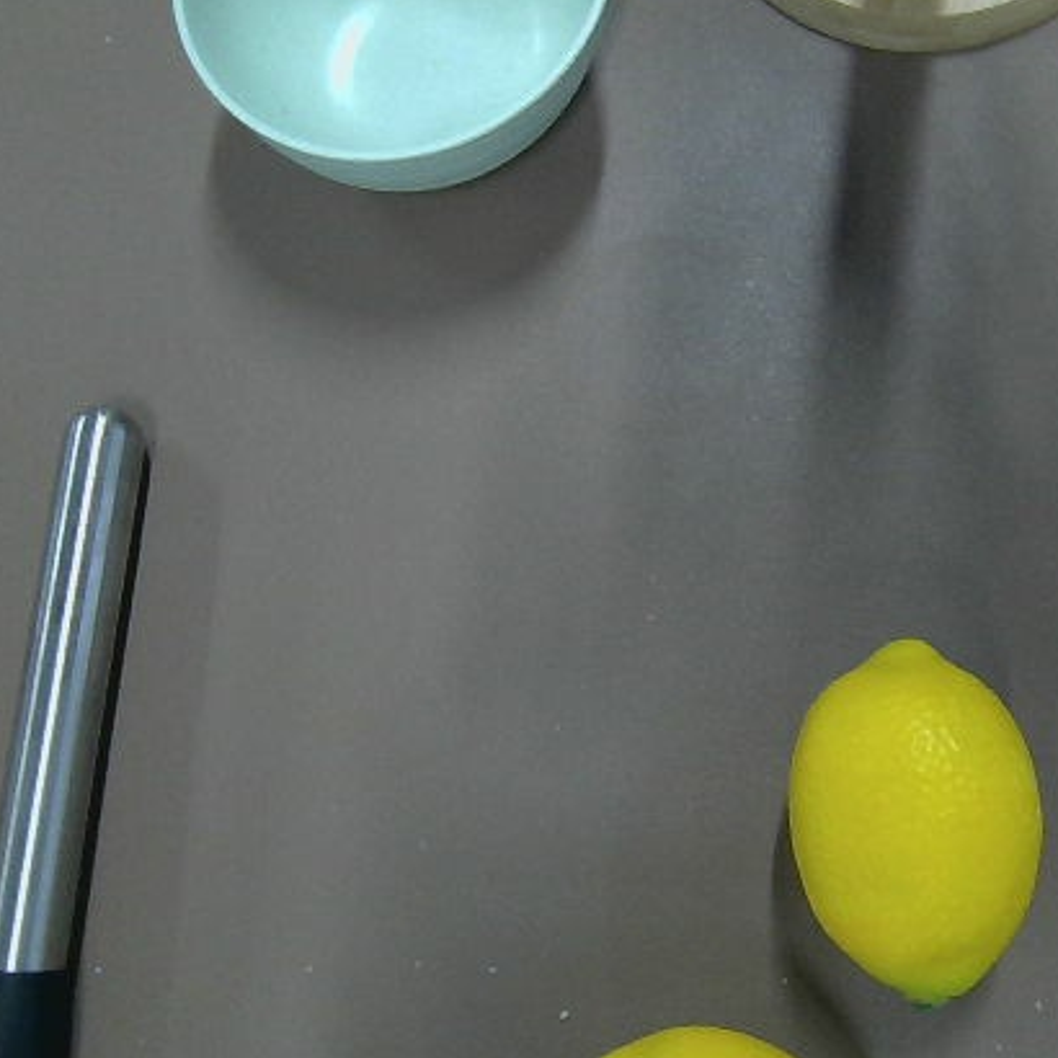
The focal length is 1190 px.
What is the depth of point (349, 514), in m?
0.383
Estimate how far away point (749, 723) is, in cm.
35.9
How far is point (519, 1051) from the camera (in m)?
0.347
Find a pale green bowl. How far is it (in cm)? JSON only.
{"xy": [390, 89], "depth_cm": 40.6}
